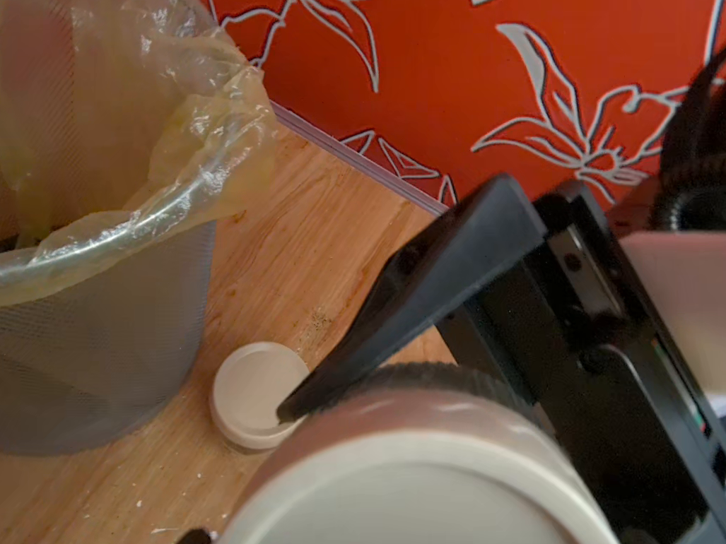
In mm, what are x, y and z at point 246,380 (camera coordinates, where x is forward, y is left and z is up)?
(407, 94, -85)

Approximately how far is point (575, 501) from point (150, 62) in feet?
1.060

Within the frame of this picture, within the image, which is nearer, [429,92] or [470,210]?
[470,210]

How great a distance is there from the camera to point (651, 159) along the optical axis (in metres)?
0.585

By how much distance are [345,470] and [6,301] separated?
199 millimetres

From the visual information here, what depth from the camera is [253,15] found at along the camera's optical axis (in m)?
0.721

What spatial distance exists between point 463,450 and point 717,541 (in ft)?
0.362

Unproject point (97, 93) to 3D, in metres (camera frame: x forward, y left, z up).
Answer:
(0.382, 0.195, 0.124)

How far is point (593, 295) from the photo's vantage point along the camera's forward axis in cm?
13.9

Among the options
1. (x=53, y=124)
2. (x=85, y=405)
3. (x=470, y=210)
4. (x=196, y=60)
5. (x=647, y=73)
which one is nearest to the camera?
(x=470, y=210)

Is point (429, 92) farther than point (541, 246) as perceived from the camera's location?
Yes

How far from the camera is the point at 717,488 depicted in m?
0.128

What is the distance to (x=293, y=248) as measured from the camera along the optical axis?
1.952 ft

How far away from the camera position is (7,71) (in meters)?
0.367

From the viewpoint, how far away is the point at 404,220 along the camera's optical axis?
0.669 m

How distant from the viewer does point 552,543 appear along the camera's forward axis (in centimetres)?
7.4

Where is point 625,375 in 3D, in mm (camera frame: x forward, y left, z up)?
(128, -76, -28)

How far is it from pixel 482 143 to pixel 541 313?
0.585m

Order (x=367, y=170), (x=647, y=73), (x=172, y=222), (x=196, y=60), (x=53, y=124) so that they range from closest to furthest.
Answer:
(x=172, y=222), (x=196, y=60), (x=53, y=124), (x=647, y=73), (x=367, y=170)

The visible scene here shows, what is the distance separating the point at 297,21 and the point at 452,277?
0.675m

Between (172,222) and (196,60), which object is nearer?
(172,222)

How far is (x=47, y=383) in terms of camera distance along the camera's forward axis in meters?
0.326

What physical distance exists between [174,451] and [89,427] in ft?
0.233
